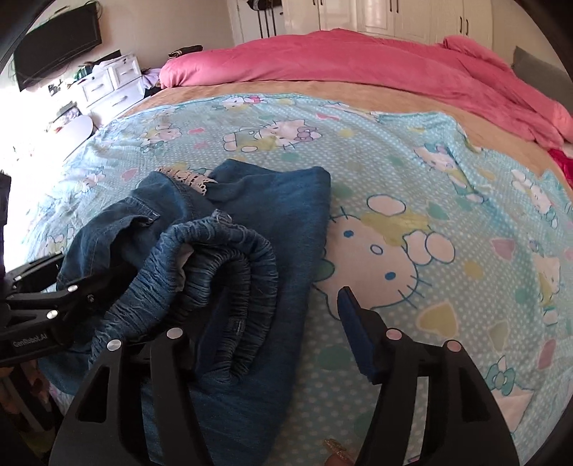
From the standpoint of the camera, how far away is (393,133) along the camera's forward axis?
0.249 metres

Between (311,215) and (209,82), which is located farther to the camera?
(209,82)

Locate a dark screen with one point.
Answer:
[53,47]

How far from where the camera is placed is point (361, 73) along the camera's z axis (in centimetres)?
43.5

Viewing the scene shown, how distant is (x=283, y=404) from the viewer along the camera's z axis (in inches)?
3.37

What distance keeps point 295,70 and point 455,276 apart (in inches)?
23.63

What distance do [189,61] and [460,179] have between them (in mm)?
842

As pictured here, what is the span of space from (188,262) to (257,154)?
17.9cm

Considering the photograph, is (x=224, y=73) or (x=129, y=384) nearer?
(x=129, y=384)

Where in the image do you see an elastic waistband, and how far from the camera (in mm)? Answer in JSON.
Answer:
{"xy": [214, 258], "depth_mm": 102}

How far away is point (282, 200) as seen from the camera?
0.528 ft

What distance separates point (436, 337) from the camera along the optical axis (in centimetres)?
10.0

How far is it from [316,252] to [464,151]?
265mm

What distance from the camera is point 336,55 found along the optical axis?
43.4cm

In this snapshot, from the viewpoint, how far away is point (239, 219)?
0.516ft

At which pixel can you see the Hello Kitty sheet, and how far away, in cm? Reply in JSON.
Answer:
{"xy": [411, 200], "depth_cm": 17.5}

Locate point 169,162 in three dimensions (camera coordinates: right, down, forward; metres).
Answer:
(-0.156, -0.100, 0.259)

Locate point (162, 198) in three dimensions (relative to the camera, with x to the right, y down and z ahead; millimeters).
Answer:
(-93, -28, 147)

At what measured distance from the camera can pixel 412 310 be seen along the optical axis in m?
0.115

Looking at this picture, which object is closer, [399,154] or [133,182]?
[399,154]
